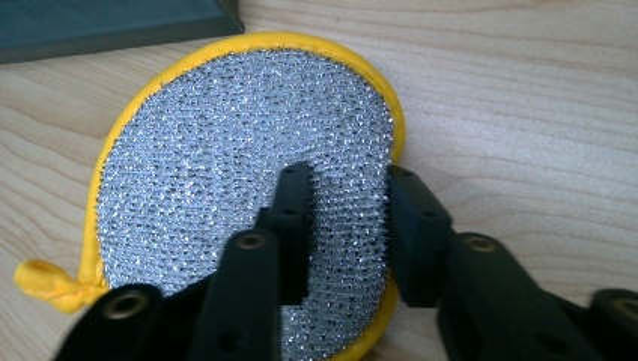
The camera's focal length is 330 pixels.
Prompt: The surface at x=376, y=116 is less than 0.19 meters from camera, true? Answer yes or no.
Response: yes

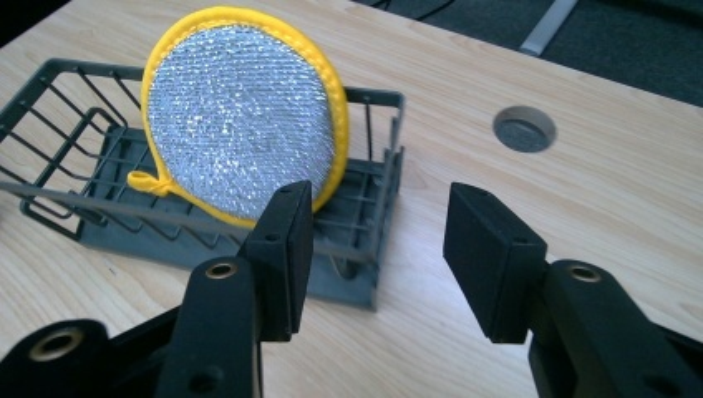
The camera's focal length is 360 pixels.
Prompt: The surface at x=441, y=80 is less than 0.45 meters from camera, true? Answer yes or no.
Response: yes

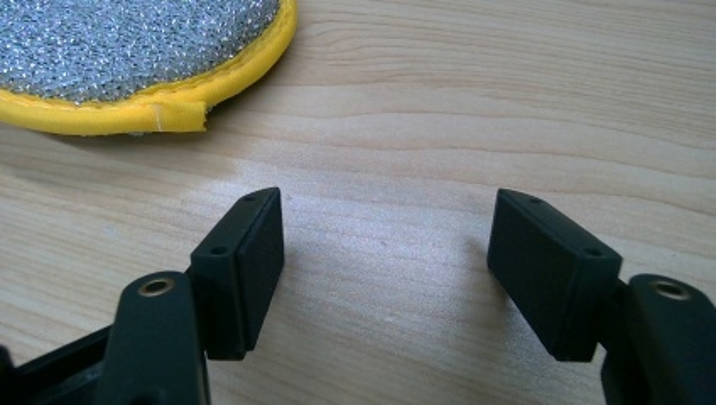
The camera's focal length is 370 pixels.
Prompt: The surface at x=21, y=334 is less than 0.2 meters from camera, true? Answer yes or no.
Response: yes

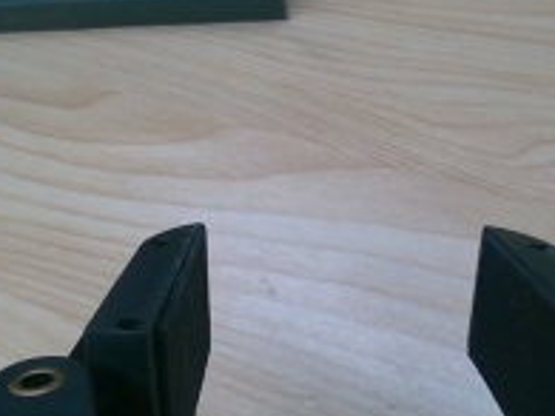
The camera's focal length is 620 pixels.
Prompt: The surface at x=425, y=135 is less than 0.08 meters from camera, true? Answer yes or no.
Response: no

